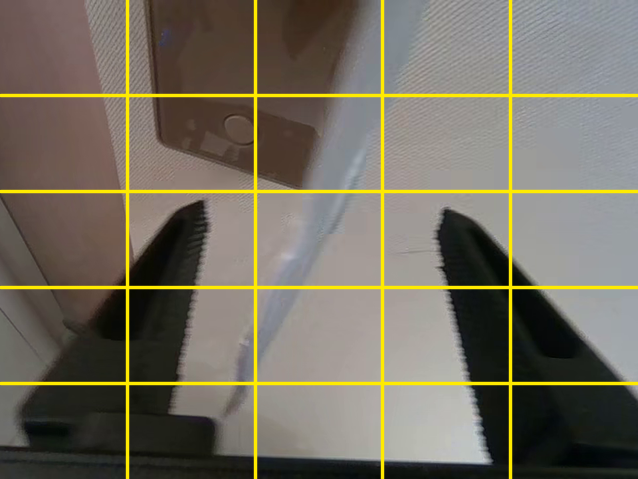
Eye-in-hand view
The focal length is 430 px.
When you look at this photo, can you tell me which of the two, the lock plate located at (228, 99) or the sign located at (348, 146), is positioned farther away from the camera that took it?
The sign is more distant.
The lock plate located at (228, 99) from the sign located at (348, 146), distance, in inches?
Around 2.1 inches, point to point.
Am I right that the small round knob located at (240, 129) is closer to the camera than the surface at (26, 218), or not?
yes
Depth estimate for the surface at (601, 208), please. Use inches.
It's 7.1 inches away.
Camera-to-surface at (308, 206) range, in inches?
Around 8.7 inches.
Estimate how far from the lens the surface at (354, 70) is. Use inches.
The surface at (354, 70) sits about 5.9 inches away.
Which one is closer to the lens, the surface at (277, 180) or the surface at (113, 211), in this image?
Closer: the surface at (277, 180)
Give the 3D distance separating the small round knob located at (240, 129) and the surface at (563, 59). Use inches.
Approximately 4.4 inches.
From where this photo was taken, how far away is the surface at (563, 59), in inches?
Maybe 5.5 inches.
